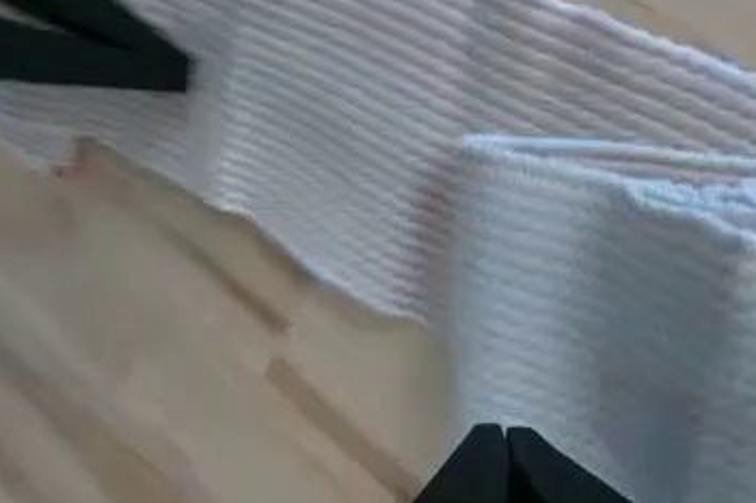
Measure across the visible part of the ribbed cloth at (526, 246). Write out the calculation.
True size ≈ 8.0 cm
Edges: (458, 386), (634, 28)
Size in pixels = √((634 - 458)² + (386 - 28)²) = 399 px
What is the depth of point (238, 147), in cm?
17.2
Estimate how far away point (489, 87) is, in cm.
13.9
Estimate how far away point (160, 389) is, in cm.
21.1
